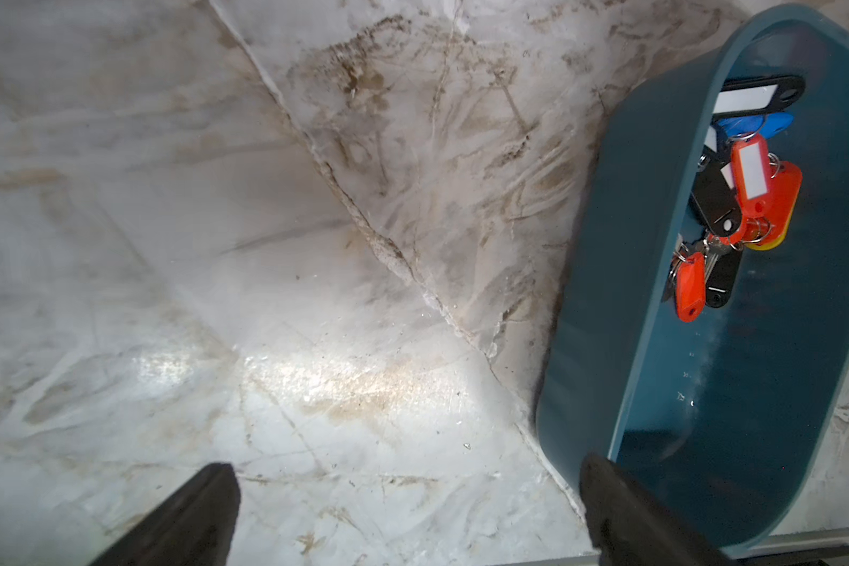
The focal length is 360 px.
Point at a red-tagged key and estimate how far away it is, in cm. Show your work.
Position in the image: (691, 269)
Edges: (690, 255), (690, 321)
Size in pixels = 321 − 255 = 66 px
Physical size ≈ 4.4 cm
Distance = focal length × physical size ÷ size in pixels = 360 × 4.4 ÷ 66 = 24.0 cm
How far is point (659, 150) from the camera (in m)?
0.16
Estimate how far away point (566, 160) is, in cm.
19.8
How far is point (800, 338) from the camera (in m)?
0.22
